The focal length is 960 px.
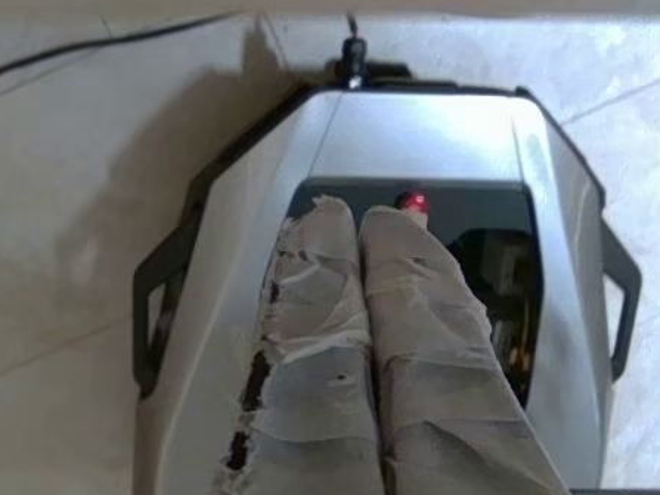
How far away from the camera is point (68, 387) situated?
1296 millimetres

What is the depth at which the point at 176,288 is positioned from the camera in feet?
3.437

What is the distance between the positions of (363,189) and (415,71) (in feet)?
0.968

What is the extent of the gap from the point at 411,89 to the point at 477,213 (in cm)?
15.1

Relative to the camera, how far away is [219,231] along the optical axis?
3.320 feet

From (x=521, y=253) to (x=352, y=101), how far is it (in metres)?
0.287

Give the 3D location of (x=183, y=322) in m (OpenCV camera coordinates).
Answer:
(-0.159, 0.083, 1.042)

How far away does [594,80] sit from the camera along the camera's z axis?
4.222 ft

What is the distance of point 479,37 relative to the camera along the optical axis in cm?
122.7

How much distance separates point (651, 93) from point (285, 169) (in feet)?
1.900

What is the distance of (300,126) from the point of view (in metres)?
0.977

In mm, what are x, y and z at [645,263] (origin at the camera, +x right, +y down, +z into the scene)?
(451, 25, 1401)

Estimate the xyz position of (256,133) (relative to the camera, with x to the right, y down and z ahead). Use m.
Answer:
(-0.077, -0.117, 1.007)

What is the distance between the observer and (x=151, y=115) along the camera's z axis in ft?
3.912

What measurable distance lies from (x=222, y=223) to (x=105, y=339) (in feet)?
1.185

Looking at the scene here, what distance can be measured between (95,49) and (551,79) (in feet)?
1.905

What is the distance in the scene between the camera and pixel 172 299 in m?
1.054

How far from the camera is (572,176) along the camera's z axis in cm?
104.7
